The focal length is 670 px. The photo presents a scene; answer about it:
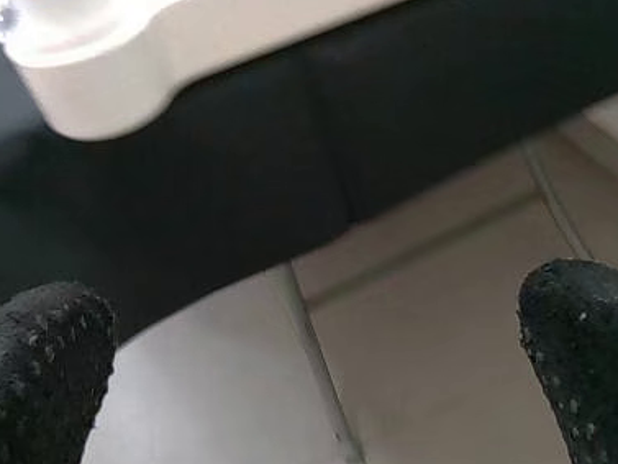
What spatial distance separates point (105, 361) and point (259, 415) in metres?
0.853

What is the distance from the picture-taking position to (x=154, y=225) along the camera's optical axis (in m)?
0.250

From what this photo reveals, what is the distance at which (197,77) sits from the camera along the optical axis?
237 mm

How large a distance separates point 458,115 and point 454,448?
659mm

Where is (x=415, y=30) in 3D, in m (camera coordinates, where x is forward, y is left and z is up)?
(0.258, -0.040, 0.076)

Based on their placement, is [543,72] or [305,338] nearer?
[543,72]

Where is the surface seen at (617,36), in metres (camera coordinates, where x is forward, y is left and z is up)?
(0.292, -0.130, 0.083)

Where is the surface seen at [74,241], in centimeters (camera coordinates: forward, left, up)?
(24.3, 8.6, -0.4)

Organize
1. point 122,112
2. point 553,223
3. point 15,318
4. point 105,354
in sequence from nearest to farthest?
point 15,318, point 105,354, point 122,112, point 553,223

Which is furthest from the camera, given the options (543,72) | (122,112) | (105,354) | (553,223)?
(553,223)

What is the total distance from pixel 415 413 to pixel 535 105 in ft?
2.162

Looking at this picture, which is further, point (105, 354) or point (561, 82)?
point (561, 82)

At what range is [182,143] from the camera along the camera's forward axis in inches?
9.51

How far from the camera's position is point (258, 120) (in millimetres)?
249

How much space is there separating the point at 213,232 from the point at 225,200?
1.3 centimetres

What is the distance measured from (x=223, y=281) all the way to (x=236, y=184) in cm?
4.1

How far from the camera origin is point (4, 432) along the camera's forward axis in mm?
64

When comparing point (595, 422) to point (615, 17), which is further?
point (615, 17)

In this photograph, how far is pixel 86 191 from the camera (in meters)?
0.237

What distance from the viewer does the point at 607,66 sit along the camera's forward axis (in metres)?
0.296

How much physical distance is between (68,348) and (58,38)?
5.81 inches

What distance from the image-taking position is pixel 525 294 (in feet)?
0.327

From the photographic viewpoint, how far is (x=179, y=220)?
0.827 ft
